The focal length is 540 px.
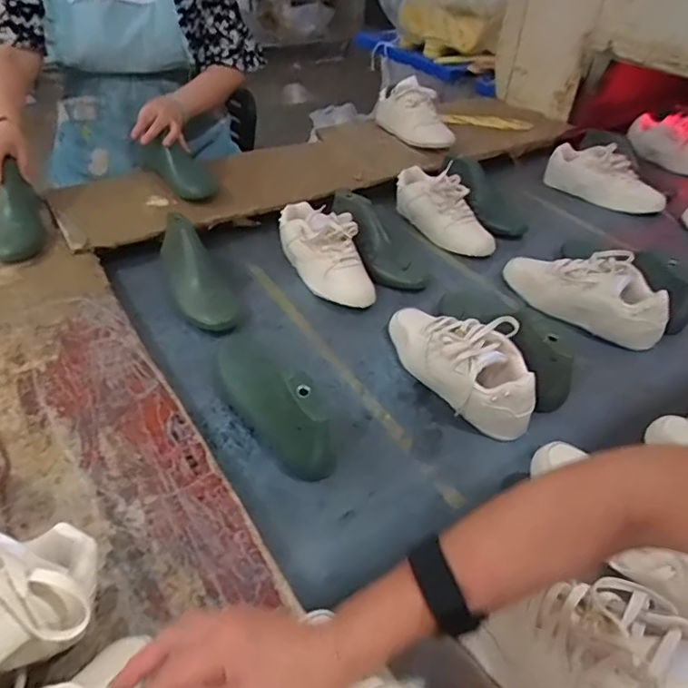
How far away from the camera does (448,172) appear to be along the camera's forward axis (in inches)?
44.30

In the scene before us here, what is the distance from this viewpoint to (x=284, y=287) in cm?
94.9

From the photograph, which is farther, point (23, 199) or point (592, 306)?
point (23, 199)

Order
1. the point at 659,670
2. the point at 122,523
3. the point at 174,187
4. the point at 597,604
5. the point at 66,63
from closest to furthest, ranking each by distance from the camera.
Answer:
the point at 659,670 < the point at 597,604 < the point at 122,523 < the point at 174,187 < the point at 66,63

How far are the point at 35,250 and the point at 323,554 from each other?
0.710 metres

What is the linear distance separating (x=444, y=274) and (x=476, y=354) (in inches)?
13.29

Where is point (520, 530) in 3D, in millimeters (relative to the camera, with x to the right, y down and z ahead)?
(107, 113, 328)

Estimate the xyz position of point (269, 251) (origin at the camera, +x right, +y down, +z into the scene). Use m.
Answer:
(-0.140, -0.172, 1.012)

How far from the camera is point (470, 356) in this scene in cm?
67.3

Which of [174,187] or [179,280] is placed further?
[174,187]

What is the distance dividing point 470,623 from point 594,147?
120.5 cm

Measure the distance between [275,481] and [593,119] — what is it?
1.407m

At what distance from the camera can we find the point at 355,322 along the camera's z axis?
87.9 cm

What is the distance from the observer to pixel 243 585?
489 millimetres

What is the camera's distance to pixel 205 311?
827 millimetres

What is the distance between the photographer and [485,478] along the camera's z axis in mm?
643

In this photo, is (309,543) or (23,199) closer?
(309,543)

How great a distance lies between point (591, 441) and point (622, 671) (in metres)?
0.343

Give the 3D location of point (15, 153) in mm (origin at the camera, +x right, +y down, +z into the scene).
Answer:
(-603, -350, 998)

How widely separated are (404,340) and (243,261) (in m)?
0.364

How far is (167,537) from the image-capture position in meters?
0.525

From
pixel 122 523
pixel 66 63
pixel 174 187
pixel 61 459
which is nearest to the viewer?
pixel 122 523

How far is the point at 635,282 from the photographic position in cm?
84.2
